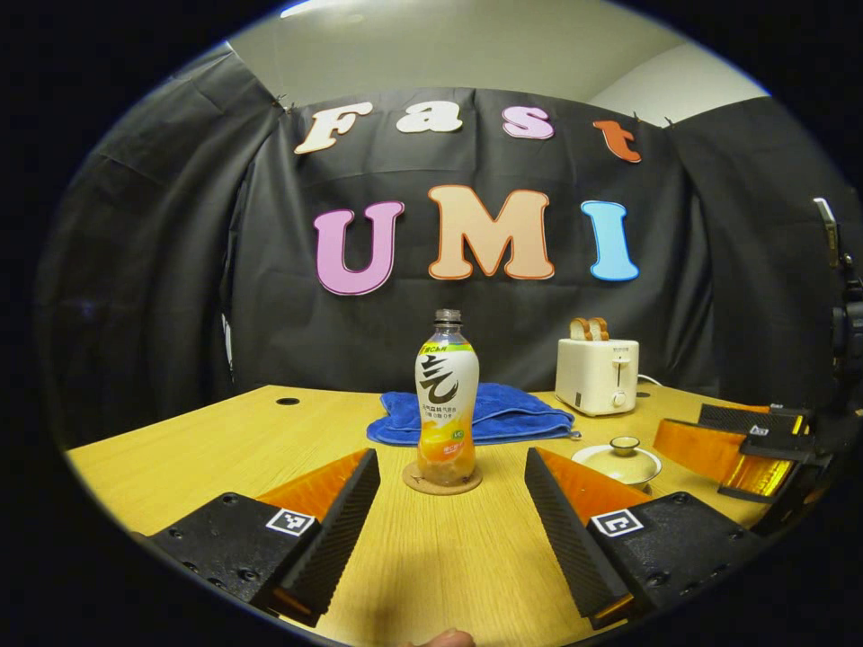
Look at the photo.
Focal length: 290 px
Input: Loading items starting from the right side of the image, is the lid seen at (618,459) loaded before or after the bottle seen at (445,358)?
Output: Before.
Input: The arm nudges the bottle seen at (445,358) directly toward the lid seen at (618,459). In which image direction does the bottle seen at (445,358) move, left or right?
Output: Right.
